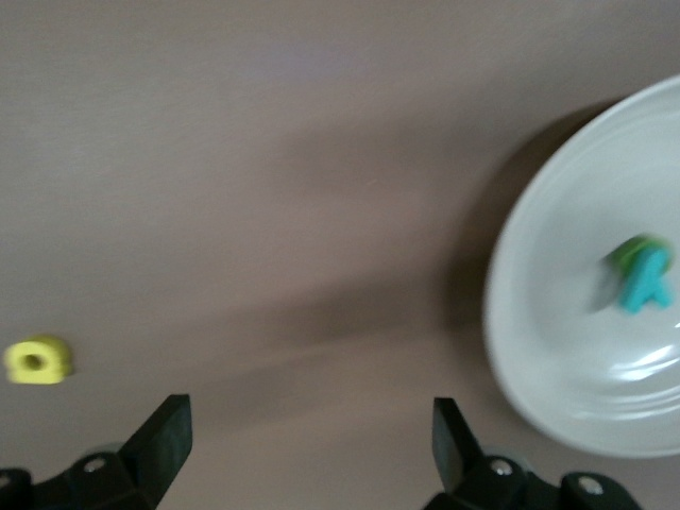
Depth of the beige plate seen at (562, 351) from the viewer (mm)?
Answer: 225
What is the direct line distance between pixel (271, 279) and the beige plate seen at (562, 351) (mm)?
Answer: 164
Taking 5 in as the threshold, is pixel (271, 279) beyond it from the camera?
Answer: yes
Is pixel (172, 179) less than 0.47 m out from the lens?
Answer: yes
